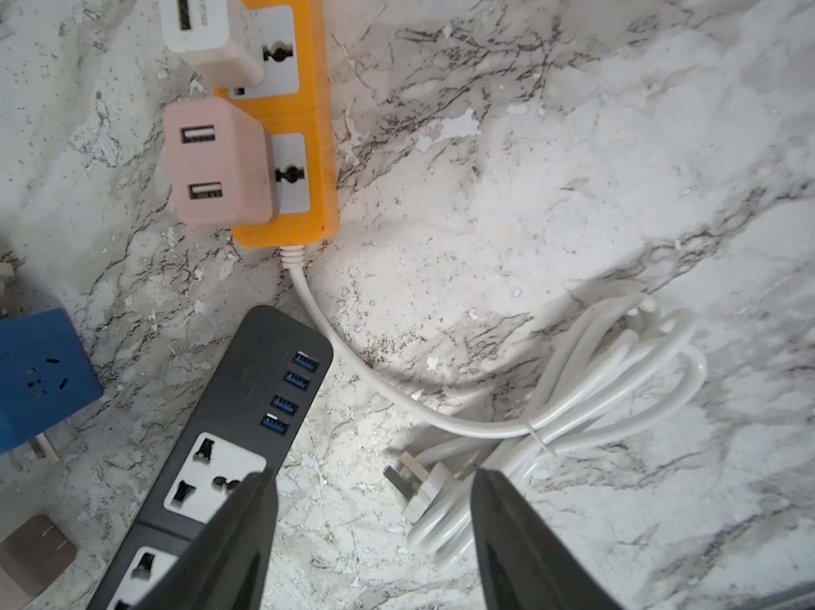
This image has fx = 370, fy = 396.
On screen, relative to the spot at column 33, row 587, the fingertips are higher.
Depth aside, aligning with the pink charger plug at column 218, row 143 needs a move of 52 mm left and 73 mm up.
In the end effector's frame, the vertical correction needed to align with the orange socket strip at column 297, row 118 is 78 mm up.
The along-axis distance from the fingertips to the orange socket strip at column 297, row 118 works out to 117 mm.
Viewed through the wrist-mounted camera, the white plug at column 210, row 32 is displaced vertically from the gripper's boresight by 106 mm up.
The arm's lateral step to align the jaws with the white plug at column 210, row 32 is 56 mm left.
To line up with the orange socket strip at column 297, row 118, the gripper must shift left.
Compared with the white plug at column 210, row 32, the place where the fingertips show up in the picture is lower.
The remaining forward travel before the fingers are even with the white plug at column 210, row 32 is 93 mm.
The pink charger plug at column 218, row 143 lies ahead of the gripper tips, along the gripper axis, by 73 mm.
